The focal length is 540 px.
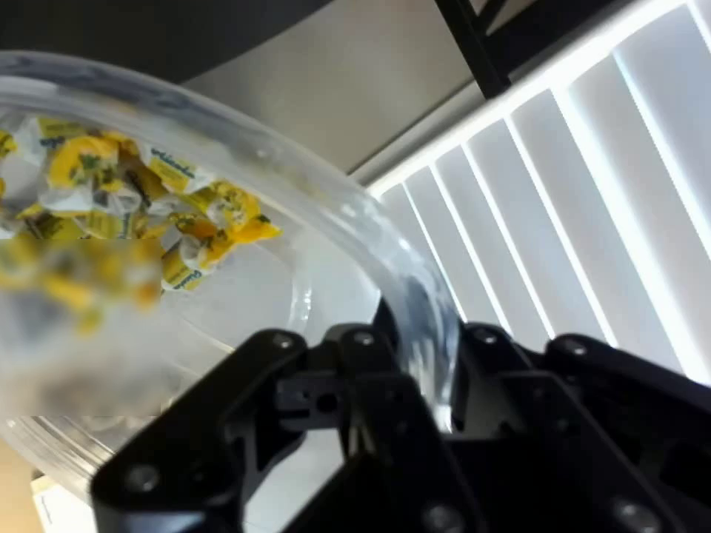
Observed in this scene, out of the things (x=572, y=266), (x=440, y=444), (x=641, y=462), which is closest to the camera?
(x=440, y=444)

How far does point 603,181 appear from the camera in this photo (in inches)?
25.63

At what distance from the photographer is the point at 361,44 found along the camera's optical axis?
0.594 meters

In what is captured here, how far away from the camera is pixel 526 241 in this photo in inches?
29.68

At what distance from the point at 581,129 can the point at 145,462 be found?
66.2 centimetres

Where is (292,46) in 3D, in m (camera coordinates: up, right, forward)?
(0.229, -0.066, 0.561)

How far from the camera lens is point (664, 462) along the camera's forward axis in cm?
10.9

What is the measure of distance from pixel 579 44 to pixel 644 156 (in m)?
0.138

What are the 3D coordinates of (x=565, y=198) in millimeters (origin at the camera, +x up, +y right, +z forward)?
(84, 256, 691)

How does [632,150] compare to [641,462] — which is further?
[632,150]

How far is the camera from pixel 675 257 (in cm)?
61.9

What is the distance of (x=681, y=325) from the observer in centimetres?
64.0

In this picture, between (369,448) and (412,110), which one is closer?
(369,448)

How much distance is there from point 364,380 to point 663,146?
1.962ft

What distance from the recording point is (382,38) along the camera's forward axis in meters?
0.593

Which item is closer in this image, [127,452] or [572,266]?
[127,452]

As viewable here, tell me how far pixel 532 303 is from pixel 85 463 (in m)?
0.674

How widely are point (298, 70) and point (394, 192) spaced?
1.122ft

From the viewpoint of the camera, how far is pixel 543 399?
0.328 ft

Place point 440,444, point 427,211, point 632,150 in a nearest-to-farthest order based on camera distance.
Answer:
point 440,444, point 632,150, point 427,211

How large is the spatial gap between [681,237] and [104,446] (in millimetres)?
606

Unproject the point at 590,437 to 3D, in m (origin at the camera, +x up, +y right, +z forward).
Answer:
(-0.027, 0.037, 0.090)

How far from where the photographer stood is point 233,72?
570 millimetres
